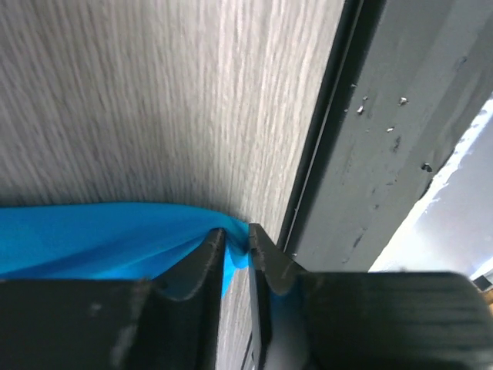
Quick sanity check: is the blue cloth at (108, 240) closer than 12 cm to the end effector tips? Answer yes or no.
yes
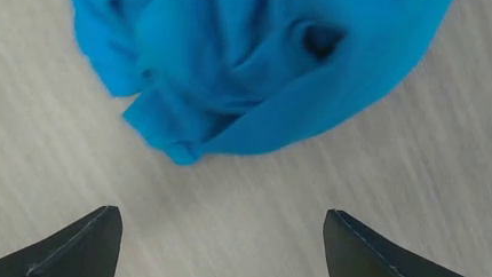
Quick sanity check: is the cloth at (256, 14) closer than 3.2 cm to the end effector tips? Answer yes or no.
no
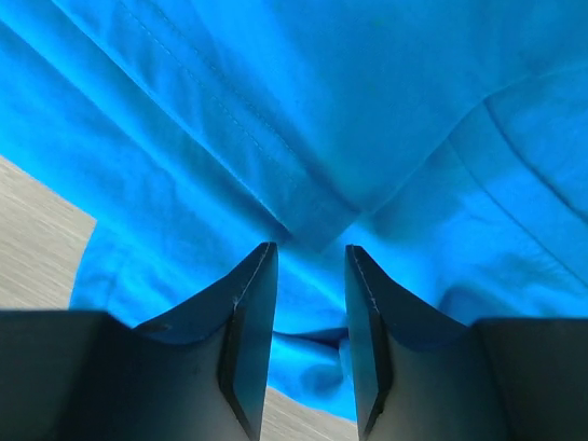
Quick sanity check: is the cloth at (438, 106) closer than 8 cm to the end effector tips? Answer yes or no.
yes
